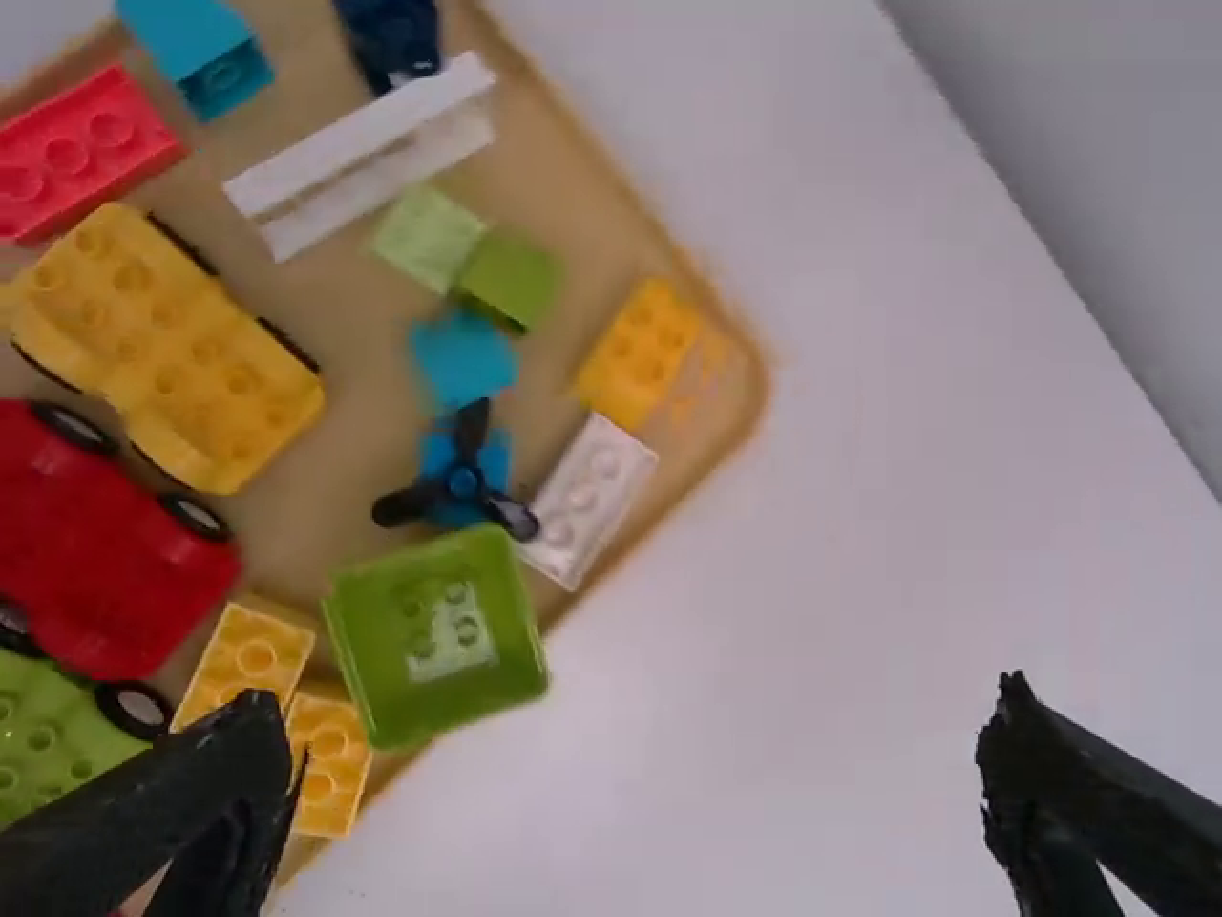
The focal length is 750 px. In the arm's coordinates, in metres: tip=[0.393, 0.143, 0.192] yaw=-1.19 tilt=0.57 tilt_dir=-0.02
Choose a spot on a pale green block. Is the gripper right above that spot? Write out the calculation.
Pale green block: pixel (430, 234)
Where the gripper would land: (506, 593)
Error right in the image ≈ -0.029 m
Error up in the image ≈ 0.132 m
Image right, in the arm's axes = (cos(yaw), sin(yaw)) = (cos(-1.19), sin(-1.19)) = (0.372, -0.928)
Image up, in the arm's axes = (-sin(yaw), cos(yaw)) = (0.928, 0.372)
Move = error right × image right + error up × image up = -0.029 × (0.372, -0.928) + 0.132 × (0.928, 0.372) = (0.112, 0.076) m
Goal = tip + move = (0.393, 0.143) + (0.112, 0.076) = (0.505, 0.219) m
Length of the move = √(0.112² + 0.076²) = 0.135 m
Lined up (within 0.02 m)? 0.135 ≥ 0.02, so no
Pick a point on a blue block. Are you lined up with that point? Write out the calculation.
Blue block: pixel (464, 358)
Where the gripper would land: (506, 593)
Error right in the image ≈ -0.015 m
Error up in the image ≈ 0.086 m
Image right, in the arm's axes = (cos(yaw), sin(yaw)) = (cos(-1.19), sin(-1.19)) = (0.372, -0.928)
Image up, in the arm's axes = (-sin(yaw), cos(yaw)) = (0.928, 0.372)
Move = error right × image right + error up × image up = -0.015 × (0.372, -0.928) + 0.086 × (0.928, 0.372) = (0.074, 0.046) m
Goal = tip + move = (0.393, 0.143) + (0.074, 0.046) = (0.467, 0.189) m
Length of the move = √(0.074² + 0.046²) = 0.087 m
Lined up (within 0.02 m)? 0.087 ≥ 0.02, so no
